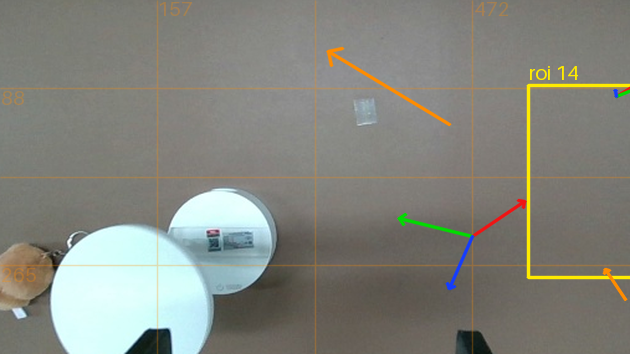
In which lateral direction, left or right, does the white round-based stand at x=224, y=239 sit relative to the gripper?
left
